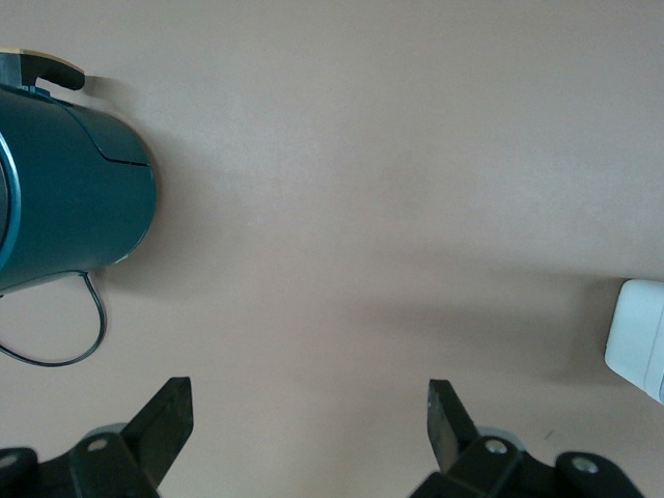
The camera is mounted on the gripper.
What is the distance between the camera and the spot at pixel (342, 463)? 0.643 m.
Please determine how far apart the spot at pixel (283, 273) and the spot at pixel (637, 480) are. 0.649 m.
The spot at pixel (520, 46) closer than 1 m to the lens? Yes.
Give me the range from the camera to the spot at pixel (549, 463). 0.630 m.
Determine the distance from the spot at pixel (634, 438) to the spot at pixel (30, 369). 0.956 m.
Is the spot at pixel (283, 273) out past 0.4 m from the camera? Yes.
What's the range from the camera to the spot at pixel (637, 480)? 0.636 m.
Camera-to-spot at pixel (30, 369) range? 0.628 m.
